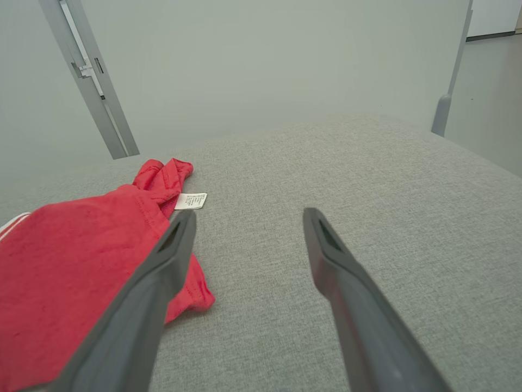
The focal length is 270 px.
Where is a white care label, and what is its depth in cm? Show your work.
Location: (192, 200)
Endpoints: (176, 201), (204, 201)
Span in pixels = 204 - 176 = 28 px
Real span ≈ 3.1 cm
Distance from the camera = focal length * real span / span in pixels = 270 * 3.1 / 28 = 29.9 cm
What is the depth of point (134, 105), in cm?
68.5
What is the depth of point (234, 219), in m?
0.26
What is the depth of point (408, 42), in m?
0.70
